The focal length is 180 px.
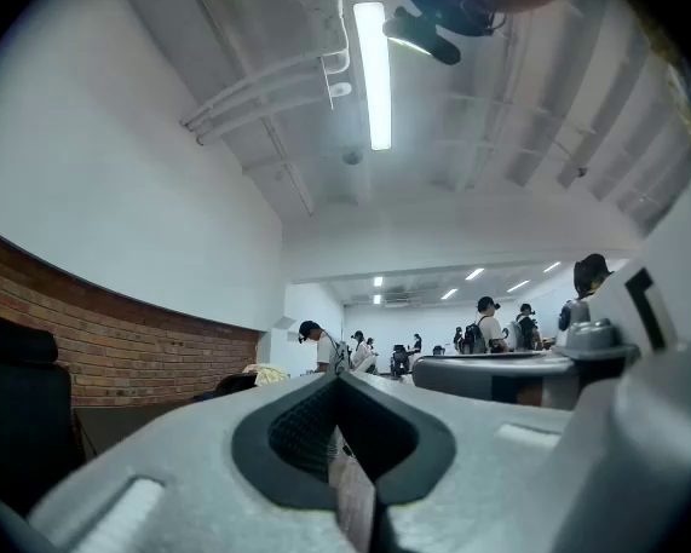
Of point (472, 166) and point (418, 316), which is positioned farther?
point (418, 316)

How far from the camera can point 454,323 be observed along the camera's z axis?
5.032m

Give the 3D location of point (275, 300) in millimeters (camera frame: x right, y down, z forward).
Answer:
(-891, 304, 2207)

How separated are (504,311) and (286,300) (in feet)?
21.027

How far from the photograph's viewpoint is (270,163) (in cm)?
169.6

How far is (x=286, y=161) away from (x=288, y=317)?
1.817 metres

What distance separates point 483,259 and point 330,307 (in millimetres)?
3694

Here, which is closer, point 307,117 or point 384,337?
point 307,117

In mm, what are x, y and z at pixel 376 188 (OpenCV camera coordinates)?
(449, -1254, 2452)

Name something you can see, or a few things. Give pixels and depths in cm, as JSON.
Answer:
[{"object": "pale yellow garment", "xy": [269, 374], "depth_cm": 59.3}]

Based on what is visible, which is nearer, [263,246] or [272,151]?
[272,151]

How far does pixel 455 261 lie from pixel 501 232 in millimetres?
955

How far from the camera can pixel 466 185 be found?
2374 mm

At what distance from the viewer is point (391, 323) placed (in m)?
5.360

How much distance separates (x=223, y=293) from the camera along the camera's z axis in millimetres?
1444

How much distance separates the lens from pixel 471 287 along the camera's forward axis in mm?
4939

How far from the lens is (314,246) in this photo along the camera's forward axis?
98.48 inches

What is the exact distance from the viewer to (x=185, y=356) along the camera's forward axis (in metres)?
1.073
